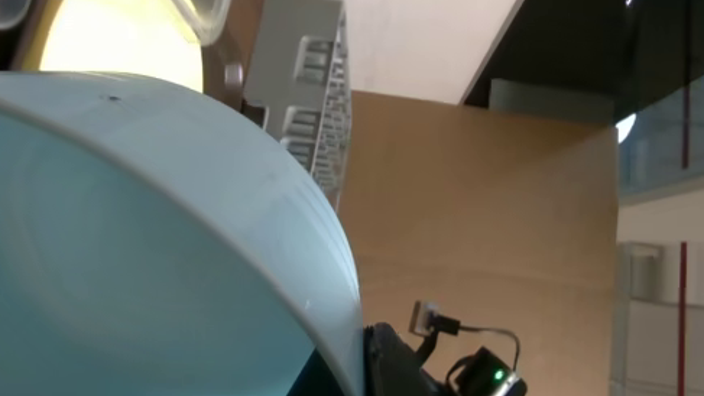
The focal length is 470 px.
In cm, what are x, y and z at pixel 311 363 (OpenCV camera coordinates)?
(-0.6, 2.6, 7.4)

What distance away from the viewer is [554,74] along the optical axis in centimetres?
102.2

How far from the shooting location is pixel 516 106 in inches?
45.01

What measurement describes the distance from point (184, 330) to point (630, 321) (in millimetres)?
3199

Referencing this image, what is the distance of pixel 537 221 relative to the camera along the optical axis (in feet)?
3.729

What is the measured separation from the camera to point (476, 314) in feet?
3.671

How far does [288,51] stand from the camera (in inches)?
22.73

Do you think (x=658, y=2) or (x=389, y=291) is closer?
(x=658, y=2)

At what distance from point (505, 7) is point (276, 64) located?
43.7 centimetres

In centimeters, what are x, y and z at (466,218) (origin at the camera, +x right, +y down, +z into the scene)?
(27.8, 5.0, 114.5)

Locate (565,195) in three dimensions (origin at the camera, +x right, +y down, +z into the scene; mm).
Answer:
(523, -6, 1142)

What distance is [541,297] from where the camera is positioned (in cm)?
111.6

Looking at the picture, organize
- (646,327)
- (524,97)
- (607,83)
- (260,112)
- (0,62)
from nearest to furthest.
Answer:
(0,62) < (260,112) < (607,83) < (524,97) < (646,327)

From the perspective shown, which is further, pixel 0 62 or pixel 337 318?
pixel 0 62

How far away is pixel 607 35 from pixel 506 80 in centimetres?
24.6

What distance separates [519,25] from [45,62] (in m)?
0.824

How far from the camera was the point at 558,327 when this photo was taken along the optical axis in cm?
110.7

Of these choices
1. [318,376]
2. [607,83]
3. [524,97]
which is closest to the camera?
[318,376]

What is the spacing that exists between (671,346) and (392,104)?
2371 millimetres

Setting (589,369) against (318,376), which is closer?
(318,376)

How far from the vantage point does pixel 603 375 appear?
1.093 m

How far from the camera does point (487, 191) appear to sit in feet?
3.775

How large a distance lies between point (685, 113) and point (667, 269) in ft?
3.116
